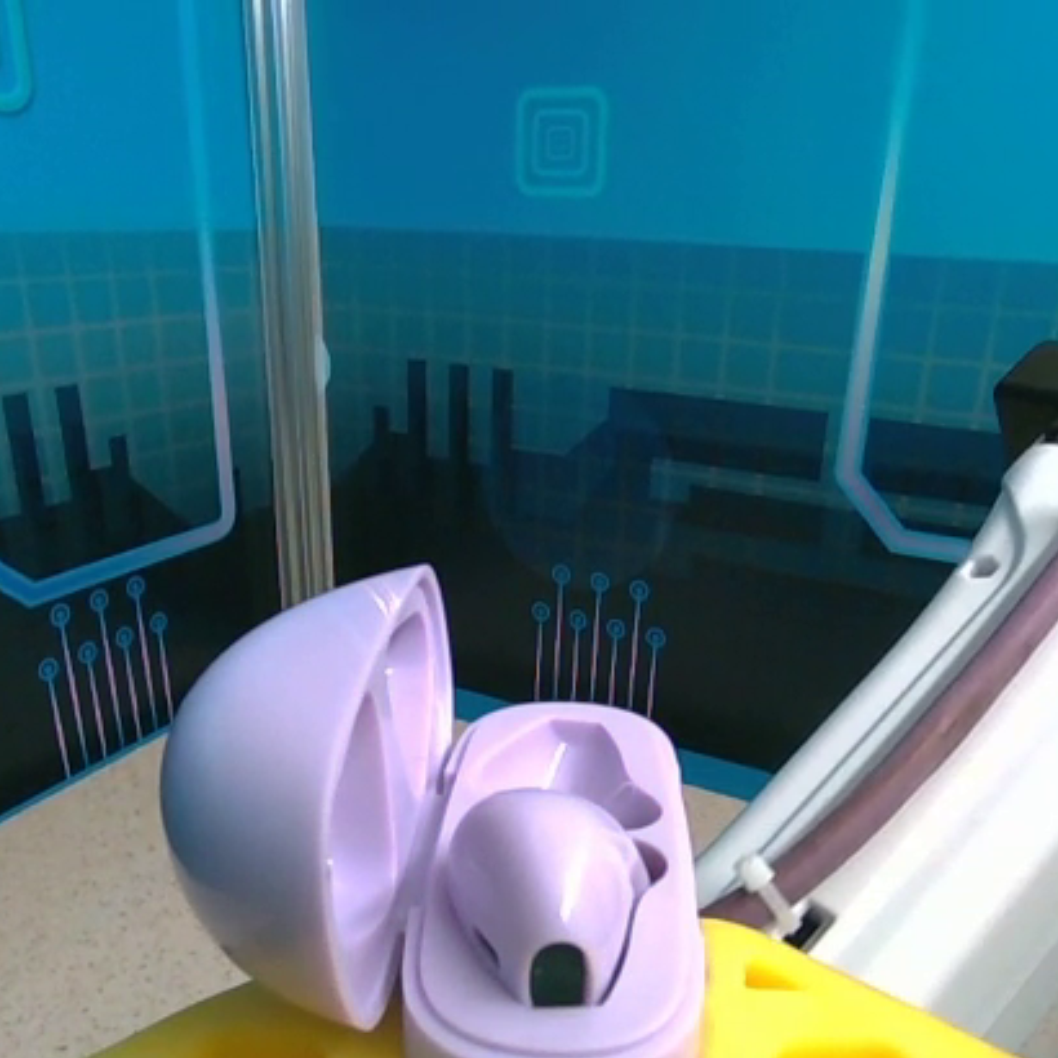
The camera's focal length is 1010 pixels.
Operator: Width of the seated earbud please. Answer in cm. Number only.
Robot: 1.3
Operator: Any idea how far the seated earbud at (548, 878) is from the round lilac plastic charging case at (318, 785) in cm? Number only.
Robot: 1.5
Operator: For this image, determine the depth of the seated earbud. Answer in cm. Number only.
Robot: 6.0
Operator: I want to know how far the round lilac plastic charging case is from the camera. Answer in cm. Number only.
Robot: 5.9
